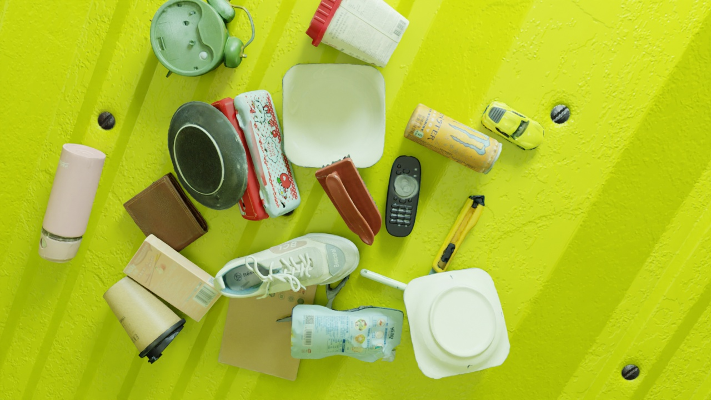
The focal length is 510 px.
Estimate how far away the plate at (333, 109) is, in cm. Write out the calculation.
Edges: (321, 63), (321, 167)
Physical size across the line of sight ≈ 16.6 cm
Size in pixels = 167 - 63 = 104 px
Distance from the camera = focal length * physical size / size in pixels = 510 * 16.6 / 104 = 81.4 cm
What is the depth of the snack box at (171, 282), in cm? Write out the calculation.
Edges: (136, 252), (213, 305)
Physical size across the line of sight ≈ 16.1 cm
Size in pixels = sqrt((213 - 136)^2 + (305 - 252)^2) = 93 px
Distance from the camera = focal length * physical size / size in pixels = 510 * 16.1 / 93 = 88.3 cm
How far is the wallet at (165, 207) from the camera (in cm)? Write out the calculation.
Edges: (146, 187), (187, 246)
Physical size across the line of sight ≈ 12.3 cm
Size in pixels = sqrt((187 - 146)^2 + (246 - 187)^2) = 72 px
Distance from the camera = focal length * physical size / size in pixels = 510 * 12.3 / 72 = 87.1 cm
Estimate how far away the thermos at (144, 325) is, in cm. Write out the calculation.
Edges: (104, 293), (168, 345)
Physical size across the line of sight ≈ 14.3 cm
Size in pixels = sqrt((168 - 104)^2 + (345 - 293)^2) = 82 px
Distance from the camera = focal length * physical size / size in pixels = 510 * 14.3 / 82 = 88.9 cm
